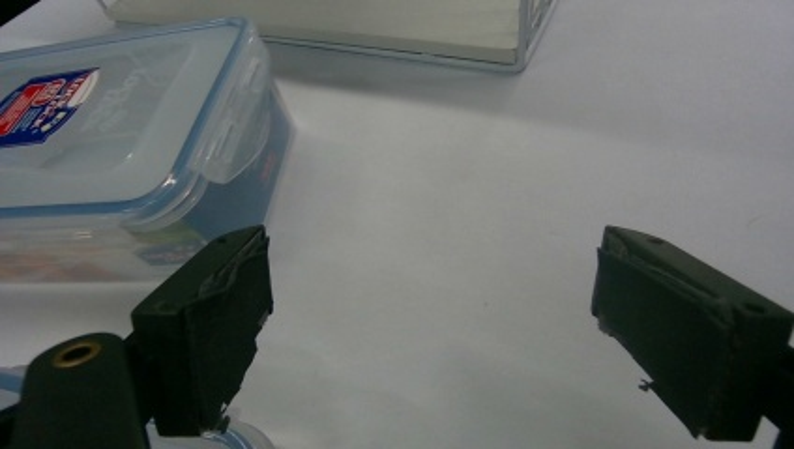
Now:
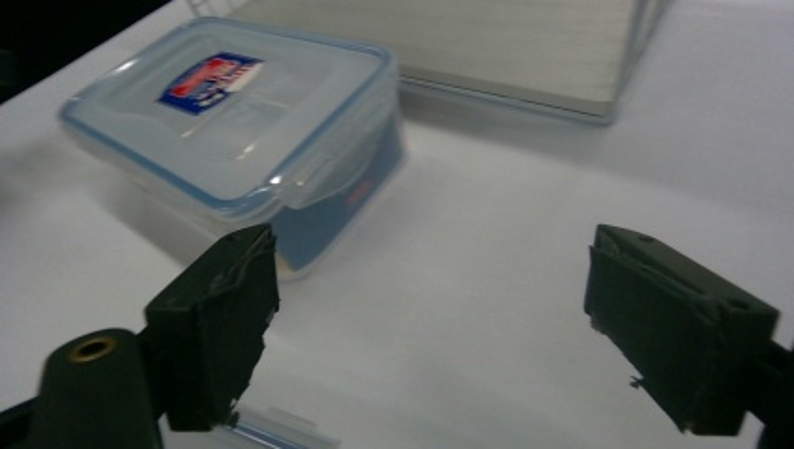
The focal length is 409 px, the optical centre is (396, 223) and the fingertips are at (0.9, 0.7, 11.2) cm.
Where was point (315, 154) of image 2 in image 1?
[218, 123]
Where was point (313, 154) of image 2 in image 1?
[216, 124]
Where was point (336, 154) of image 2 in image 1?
[238, 119]
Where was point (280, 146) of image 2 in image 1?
[178, 129]
